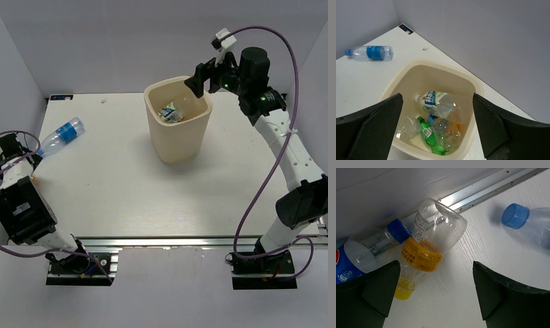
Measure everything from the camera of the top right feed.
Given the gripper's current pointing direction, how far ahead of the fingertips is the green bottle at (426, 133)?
5.6 centimetres

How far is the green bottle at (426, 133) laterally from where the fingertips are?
4.6 centimetres left

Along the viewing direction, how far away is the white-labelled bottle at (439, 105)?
35.5 centimetres

